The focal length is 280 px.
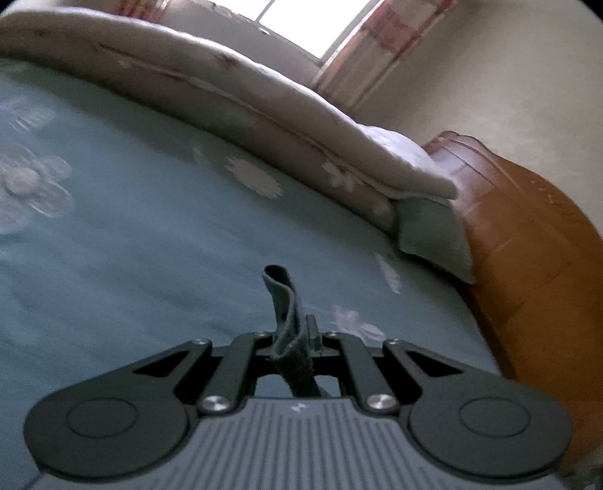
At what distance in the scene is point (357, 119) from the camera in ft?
7.138

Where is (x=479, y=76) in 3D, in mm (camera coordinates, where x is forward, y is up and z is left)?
(1346, 1224, -1255)

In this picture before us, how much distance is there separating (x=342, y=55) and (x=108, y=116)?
1.992 meters

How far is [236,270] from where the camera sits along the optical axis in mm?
368

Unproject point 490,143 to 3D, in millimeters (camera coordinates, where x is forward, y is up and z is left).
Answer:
(1179, 599, -1050)

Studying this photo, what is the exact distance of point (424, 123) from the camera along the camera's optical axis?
67.35 inches

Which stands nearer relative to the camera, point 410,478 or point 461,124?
point 410,478

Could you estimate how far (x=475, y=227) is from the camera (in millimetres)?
1063

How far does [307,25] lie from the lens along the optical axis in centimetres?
176.1

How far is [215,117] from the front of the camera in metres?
0.632

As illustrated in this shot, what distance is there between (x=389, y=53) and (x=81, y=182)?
2396 mm

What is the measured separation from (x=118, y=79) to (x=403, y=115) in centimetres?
207.9

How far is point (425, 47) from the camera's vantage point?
68.89 inches

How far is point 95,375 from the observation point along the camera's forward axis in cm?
16.5

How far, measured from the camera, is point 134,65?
50.7 cm

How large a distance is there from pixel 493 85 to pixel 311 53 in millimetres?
1449

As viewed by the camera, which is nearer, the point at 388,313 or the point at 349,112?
the point at 388,313

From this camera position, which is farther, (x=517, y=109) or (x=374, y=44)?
(x=374, y=44)

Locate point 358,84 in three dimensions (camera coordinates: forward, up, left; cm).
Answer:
(195.9, 138.5, -49.4)

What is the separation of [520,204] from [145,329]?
4.396ft

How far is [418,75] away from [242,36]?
150.8cm

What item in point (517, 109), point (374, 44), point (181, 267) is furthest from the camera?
point (374, 44)

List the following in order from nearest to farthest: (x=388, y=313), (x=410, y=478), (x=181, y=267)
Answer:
(x=410, y=478) < (x=181, y=267) < (x=388, y=313)
